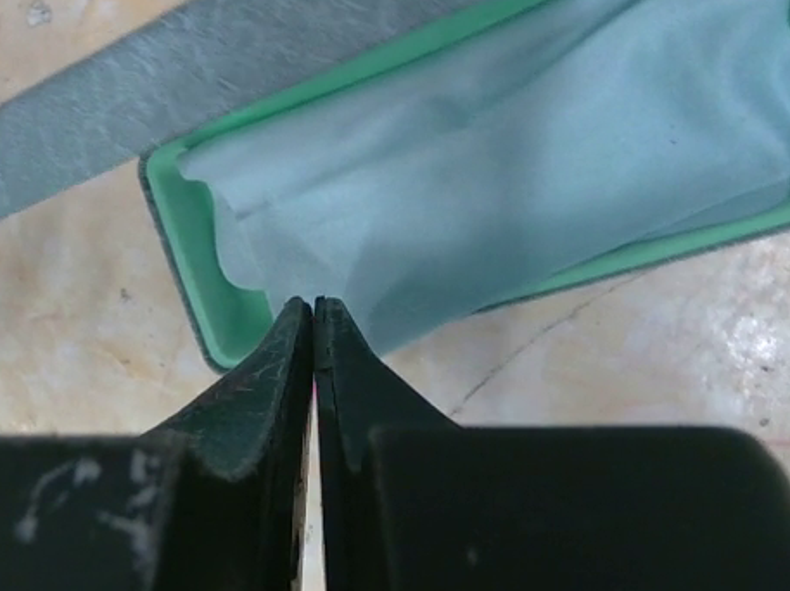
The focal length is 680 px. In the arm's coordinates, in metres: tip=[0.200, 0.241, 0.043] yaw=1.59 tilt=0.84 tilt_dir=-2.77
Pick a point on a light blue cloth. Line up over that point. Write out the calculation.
Light blue cloth: pixel (654, 104)
Where the gripper would land: (356, 286)
Gap right in the picture ≈ 0.068 m
Gap up in the picture ≈ 0.046 m
Picture right, in the arm's axes = (cos(yaw), sin(yaw)) = (cos(1.59), sin(1.59)) = (-0.019, 1.000)
Picture up, in the arm's axes = (-sin(yaw), cos(yaw)) = (-1.000, -0.019)
Move = gap right × picture right + gap up × picture up = 0.068 × (-0.019, 1.000) + 0.046 × (-1.000, -0.019) = (-0.047, 0.067) m
Target = tip + move = (0.200, 0.241) + (-0.047, 0.067) = (0.153, 0.308) m
Distance to move = √((-0.047)² + 0.067²) = 0.082 m
Lined up before the move (within 0.02 m)? 0.082 ≥ 0.02, so no
